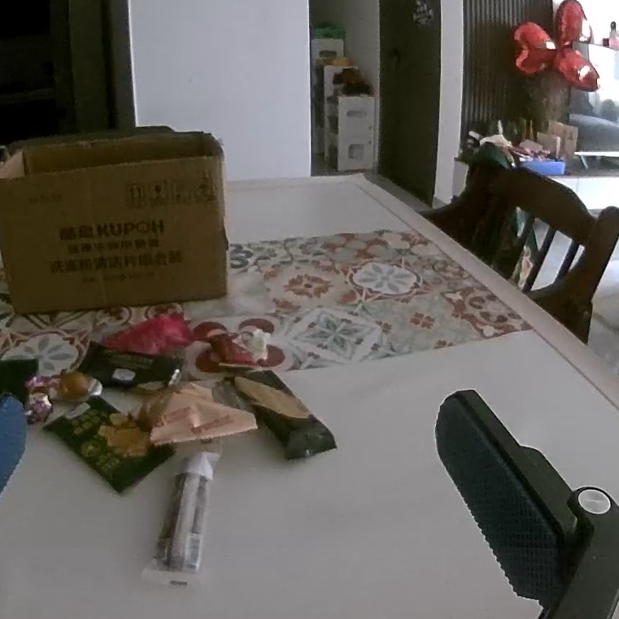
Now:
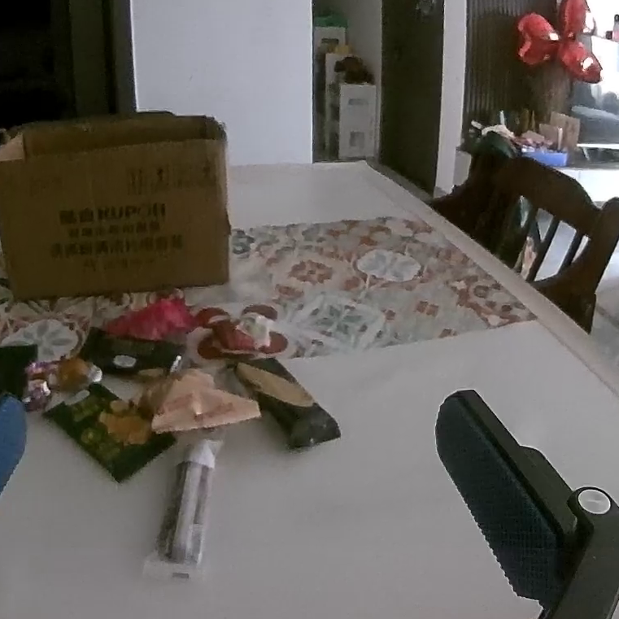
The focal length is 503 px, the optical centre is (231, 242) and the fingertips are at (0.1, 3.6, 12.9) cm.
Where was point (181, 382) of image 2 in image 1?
[179, 395]
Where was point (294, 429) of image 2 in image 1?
[290, 441]
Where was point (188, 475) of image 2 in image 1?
[187, 486]
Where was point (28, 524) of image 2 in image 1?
[30, 533]
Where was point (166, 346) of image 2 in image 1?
[165, 360]
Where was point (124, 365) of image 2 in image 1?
[123, 379]
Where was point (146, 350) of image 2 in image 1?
[145, 364]
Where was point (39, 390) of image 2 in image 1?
[40, 403]
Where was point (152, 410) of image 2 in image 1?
[151, 422]
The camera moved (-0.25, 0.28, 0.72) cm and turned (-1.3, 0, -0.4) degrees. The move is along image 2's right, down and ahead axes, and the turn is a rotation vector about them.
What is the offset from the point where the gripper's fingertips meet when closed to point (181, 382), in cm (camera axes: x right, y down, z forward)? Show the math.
Match in image 1: (179, 395)
Lens distortion: small
Without the rotation = (179, 395) rotated by (1.3, 0, 0.4) degrees = (178, 382)
Disparity in x = 178 - 181 = -3 px, too small to triangulate
Depth by eye: about 31.1 cm
Right of the camera: about -3.2 cm
Down from the camera: about 8.9 cm
Offset = (right, down, depth) - fingertips = (-3.2, 8.9, 31.1) - (0.1, 3.6, 12.9) = (-3.3, 5.3, 18.2) cm
Would closing now pinch that exact spot? no
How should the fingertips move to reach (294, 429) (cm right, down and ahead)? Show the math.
Match in image 1: (290, 441)
Lens distortion: too large to triangulate
Depth by eye: about 30.2 cm
Right of the camera: about 4.0 cm
Down from the camera: about 11.9 cm
Offset = (right, down, depth) - fingertips = (4.0, 11.9, 30.2) - (0.1, 3.6, 12.9) = (3.9, 8.3, 17.3) cm
Would closing now pinch that exact spot? no
